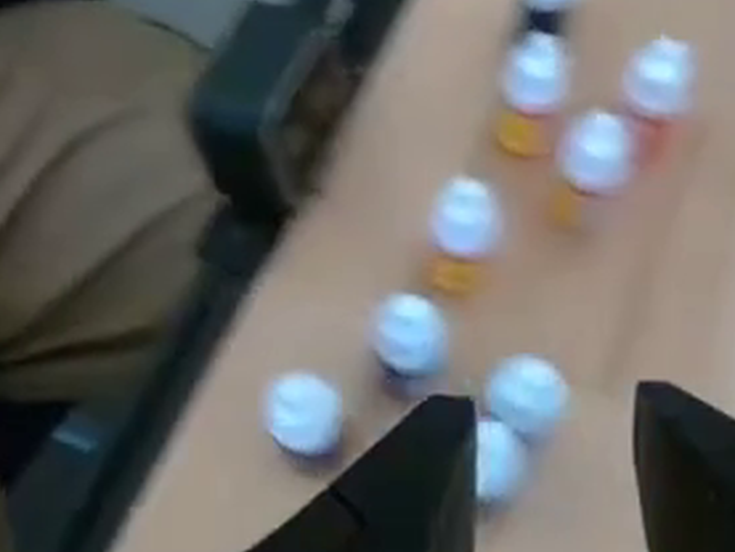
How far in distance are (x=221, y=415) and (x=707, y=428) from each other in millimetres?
186

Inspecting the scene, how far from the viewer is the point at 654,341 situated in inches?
10.08

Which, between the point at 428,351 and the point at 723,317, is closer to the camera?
the point at 428,351

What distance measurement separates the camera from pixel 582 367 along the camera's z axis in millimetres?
254

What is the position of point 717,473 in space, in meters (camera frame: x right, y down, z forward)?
(0.032, 0.018, 0.075)

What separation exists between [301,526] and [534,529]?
18.1 centimetres

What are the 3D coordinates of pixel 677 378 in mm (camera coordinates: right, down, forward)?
(94, 31, 250)

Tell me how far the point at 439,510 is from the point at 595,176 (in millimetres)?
196

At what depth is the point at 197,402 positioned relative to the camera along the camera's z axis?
25.7 cm

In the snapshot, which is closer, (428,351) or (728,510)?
(728,510)

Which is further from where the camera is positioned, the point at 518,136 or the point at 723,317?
the point at 518,136

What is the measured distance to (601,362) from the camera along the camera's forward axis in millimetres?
254

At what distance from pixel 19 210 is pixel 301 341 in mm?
330

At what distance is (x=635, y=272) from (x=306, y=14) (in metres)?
0.128

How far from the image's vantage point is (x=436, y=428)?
0.292 feet

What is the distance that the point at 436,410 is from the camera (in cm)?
9.5

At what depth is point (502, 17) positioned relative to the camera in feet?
1.028

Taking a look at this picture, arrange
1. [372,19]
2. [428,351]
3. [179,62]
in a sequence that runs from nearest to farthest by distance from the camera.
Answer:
1. [428,351]
2. [372,19]
3. [179,62]

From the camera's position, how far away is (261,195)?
268mm

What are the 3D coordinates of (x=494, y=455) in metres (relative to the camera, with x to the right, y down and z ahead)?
(0.031, 0.043, 0.205)

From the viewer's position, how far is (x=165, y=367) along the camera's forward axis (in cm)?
26.3

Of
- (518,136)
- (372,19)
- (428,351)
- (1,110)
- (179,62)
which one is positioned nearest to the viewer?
(428,351)

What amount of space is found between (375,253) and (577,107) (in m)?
0.090
